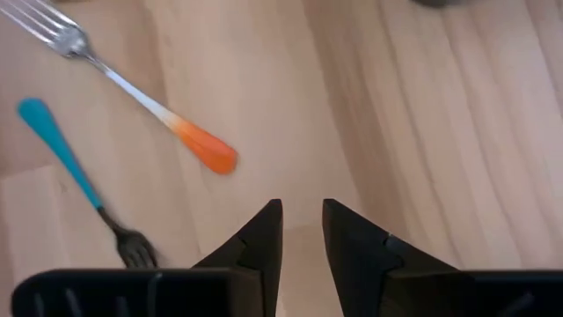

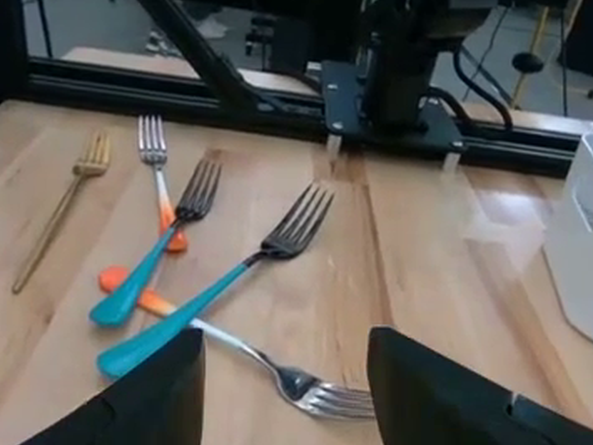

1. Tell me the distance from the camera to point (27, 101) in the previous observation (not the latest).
0.203 m
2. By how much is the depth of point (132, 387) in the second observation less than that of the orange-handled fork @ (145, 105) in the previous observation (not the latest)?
0.124 m
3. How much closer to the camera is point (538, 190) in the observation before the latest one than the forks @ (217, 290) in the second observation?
0.118 m
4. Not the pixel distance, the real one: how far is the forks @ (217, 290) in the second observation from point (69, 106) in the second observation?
0.291 m
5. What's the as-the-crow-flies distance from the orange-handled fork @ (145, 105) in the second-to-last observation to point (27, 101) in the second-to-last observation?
0.088 m
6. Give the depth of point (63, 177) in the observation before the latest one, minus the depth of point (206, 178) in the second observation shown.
-0.216 m
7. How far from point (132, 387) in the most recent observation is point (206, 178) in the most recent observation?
0.349 m
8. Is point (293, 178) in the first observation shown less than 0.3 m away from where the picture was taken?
Yes
